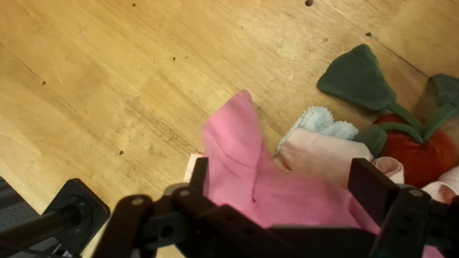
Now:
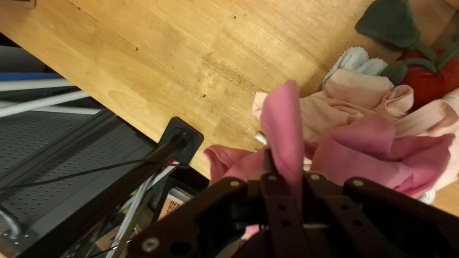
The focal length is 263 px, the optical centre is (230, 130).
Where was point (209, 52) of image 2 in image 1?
[137, 96]
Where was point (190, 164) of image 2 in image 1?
[82, 253]
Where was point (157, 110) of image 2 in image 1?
[52, 167]
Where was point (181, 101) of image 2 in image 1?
[89, 158]
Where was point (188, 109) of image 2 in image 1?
[95, 169]
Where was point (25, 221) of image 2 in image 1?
out of view
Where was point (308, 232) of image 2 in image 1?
on the gripper
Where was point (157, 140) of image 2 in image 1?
[40, 211]
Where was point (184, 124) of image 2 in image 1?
[86, 191]
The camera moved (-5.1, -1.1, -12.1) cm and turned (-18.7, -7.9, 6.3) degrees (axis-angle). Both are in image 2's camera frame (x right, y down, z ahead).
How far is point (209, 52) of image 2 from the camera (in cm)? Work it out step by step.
In image 1: (137, 96)
Lens distortion: small
Without the rotation = (137, 96) rotated by (18.7, 7.9, -6.3) degrees = (161, 14)
Disparity in x = 161 - 209 = -48 px
Pixels from centre = 161 - 230 = -69 px
Depth = (focal length * move right - pixels from centre * move ahead) / disparity = (263 * (-5.1) - (-69) * (-12.1)) / (-48) = (-1341.3 - 834.9) / (-48) = -2176.2 / (-48) = 45.3 cm
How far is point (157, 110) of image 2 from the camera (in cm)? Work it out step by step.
In image 1: (52, 167)
Lens distortion: small
Without the rotation = (52, 167) rotated by (18.7, 7.9, -6.3) degrees = (101, 97)
Disparity in x = 101 - 157 = -56 px
Pixels from centre = 101 - 230 = -129 px
Depth = (focal length * move right - pixels from centre * move ahead) / disparity = (263 * (-5.1) - (-129) * (-12.1)) / (-56) = (-1341.3 - 1560.9) / (-56) = -2902.2 / (-56) = 51.8 cm
